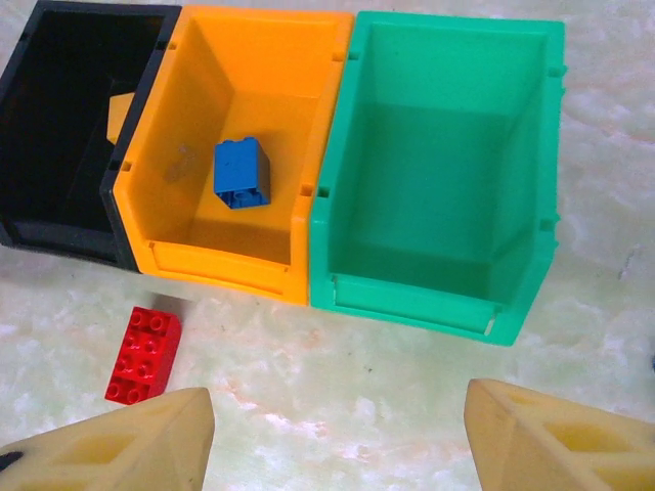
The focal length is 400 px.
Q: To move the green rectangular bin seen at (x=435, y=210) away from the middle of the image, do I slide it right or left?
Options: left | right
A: right
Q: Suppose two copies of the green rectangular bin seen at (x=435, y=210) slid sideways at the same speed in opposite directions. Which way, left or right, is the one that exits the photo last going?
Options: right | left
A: left
